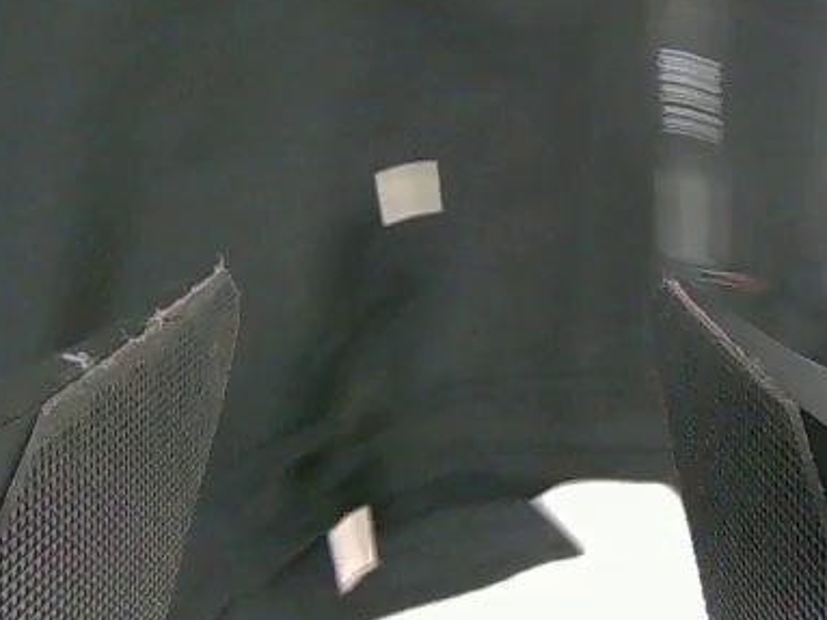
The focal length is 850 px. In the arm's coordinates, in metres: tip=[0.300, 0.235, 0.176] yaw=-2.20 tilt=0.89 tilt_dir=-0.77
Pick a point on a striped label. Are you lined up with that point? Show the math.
Striped label: pixel (692, 96)
Where the gripper would land if lowered straight down: (386, 242)
Gap right in the picture ~ 0.116 m
Gap up in the picture ~ 0.055 m
Picture right, in the arm's axes = (cos(yaw), sin(yaw)) = (cos(-2.20), sin(-2.20)) = (-0.589, -0.808)
Picture up, in the arm's axes = (-sin(yaw), cos(yaw)) = (0.808, -0.589)
Move = gap right * picture right + gap up * picture up = 0.116 * (-0.589, -0.808) + 0.055 * (0.808, -0.589) = (-0.024, -0.126) m
Target = tip + move = (0.300, 0.235) + (-0.024, -0.126) = (0.276, 0.109) m
Length of the move = sqrt((-0.024)**2 + (-0.126)**2) = 0.128 m
Lined up (within 0.02 m)? 0.128 >= 0.02, so no
